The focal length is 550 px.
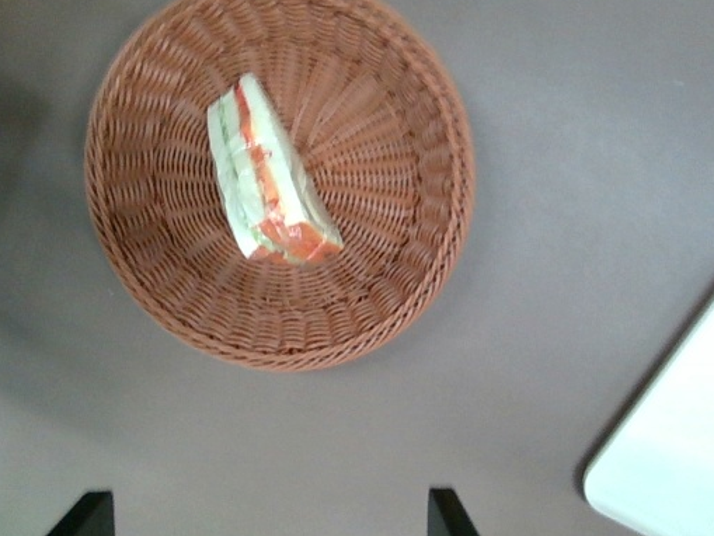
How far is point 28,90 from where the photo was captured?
17.85 inches

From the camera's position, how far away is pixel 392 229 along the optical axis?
45.2cm

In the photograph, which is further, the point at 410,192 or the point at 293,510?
the point at 293,510

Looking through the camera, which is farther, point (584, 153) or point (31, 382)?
point (31, 382)

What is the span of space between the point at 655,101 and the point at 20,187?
538mm

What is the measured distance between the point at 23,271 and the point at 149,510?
265 millimetres

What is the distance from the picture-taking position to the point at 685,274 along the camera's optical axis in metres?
0.464

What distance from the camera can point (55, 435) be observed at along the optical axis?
0.526m

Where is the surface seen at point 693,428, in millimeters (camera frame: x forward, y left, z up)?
(492, -305, -146)

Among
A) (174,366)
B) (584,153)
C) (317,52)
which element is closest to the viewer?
(317,52)

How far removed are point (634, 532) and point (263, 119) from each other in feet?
1.670

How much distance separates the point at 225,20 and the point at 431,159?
18.4 centimetres

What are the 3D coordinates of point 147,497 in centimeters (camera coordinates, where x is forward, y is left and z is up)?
(53.7, 21.0, -23.1)

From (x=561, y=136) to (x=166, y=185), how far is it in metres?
0.326

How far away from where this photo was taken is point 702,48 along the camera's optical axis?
1.396 ft

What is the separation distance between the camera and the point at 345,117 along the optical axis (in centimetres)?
43.3

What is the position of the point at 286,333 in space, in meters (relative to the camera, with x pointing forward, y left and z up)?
(0.454, 0.059, -0.055)

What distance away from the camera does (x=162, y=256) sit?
449 mm

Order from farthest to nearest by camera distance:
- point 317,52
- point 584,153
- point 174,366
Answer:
point 174,366
point 584,153
point 317,52

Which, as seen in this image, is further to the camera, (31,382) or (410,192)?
(31,382)

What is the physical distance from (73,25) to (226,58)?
0.135m

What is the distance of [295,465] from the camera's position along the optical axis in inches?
20.55

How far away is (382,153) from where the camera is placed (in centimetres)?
43.9
